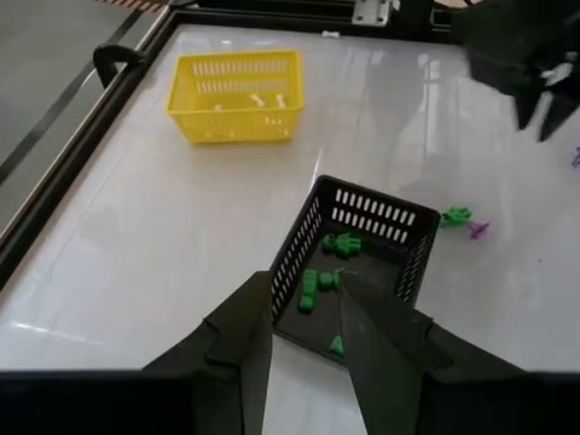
If I'm looking through this camera, how far away is the surface at (x=186, y=290), in inches?
Approximately 14.2 in
If I'm looking through this camera, how far away is the purple trinket seen at (x=479, y=230), in inches?
Approximately 15.3 in
If I'm looking through this camera, how far away is the surface at (x=360, y=69), in inches?
Approximately 21.4 in
If I'm looking through this camera, how far away is the surface at (x=460, y=102), in inches?
Approximately 19.7 in
If I'm looking through this camera, how far away is the surface at (x=198, y=259), in inches?
Approximately 14.9 in
